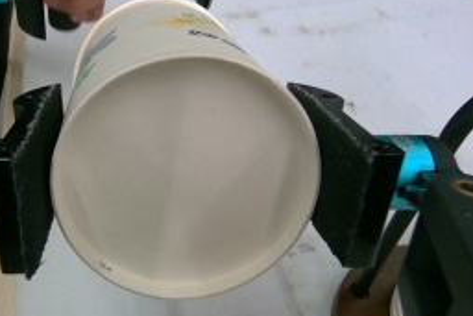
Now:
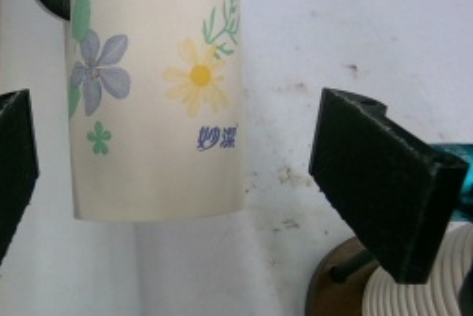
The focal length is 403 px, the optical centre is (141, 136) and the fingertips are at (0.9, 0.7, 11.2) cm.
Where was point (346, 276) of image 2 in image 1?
[367, 289]
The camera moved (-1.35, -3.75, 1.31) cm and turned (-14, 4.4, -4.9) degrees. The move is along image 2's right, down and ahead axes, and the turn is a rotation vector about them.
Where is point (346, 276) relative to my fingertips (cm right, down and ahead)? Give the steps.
Match in image 1: (367, 289)
Lens distortion: small
Without the rotation = (367, 289) rotated by (14, -4.4, 4.9) degrees = (307, 196)
Shift in y = 196 - 276 = -80 px
Pixels from centre = 196 - 136 = 60 px
Depth = (focal length * move down - pixels from centre * move ahead) / shift = (403 * (-3.75) - 60 * 1.31) / (-80) = (-1511.25 - 78.6) / (-80) = -1589.85 / (-80) = 19.9 cm
Right of the camera = (x - centre x) * depth / focal length = (346 - 141) * 19.9 / 403 = 10.1 cm
Down from the camera = (y - centre y) * depth / focal length = (276 - 136) * 19.9 / 403 = 6.9 cm
Offset = (right, down, depth) - fingertips = (10.1, 6.9, 19.9) - (0.9, 0.7, 11.2) = (9.2, 6.2, 8.7) cm
Between the fingers? no
